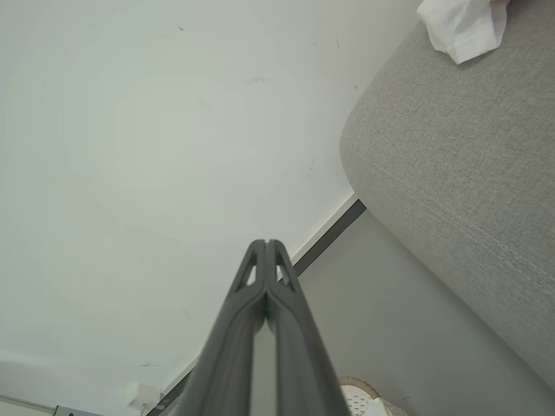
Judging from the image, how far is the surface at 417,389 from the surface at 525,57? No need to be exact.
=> 48 centimeters
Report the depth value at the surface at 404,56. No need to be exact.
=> 35 centimeters
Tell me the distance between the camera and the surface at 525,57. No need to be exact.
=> 21 centimeters
